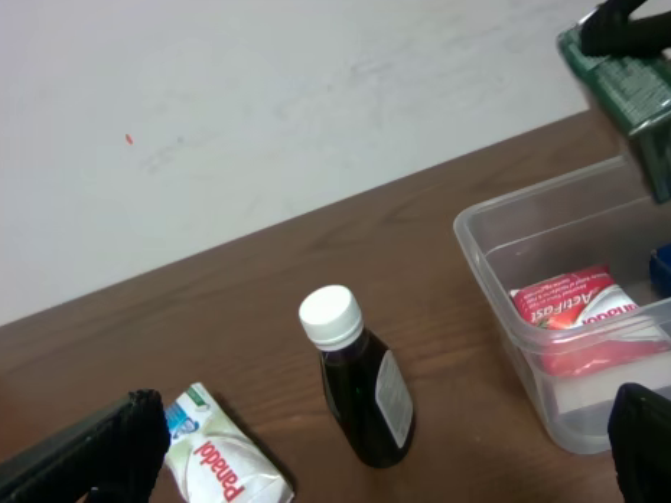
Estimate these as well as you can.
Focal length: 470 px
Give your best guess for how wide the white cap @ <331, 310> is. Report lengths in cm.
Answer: 2.9cm
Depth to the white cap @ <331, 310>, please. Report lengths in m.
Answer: 0.238m
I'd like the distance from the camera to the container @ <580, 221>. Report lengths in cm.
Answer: 31.4cm
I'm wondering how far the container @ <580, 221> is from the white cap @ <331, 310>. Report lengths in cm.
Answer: 18.4cm
